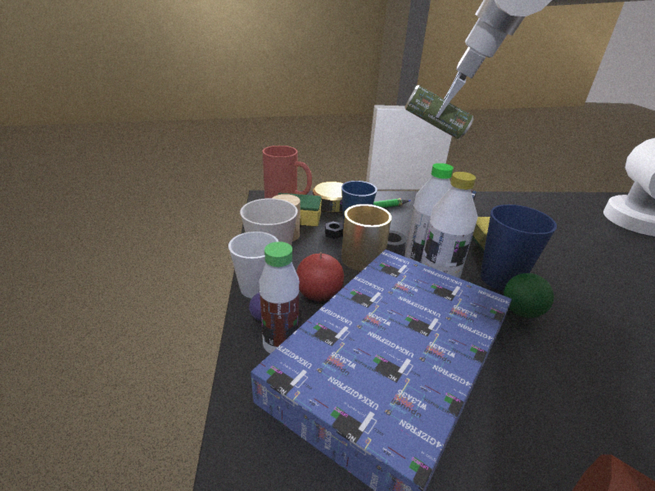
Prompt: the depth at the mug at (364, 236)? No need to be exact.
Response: Estimated at 23 in.

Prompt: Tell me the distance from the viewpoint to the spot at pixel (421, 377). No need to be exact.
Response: Around 16 in.

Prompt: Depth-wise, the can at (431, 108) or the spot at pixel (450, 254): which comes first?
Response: Closer: the spot at pixel (450, 254)

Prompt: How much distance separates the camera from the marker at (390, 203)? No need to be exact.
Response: It's about 32 in away.

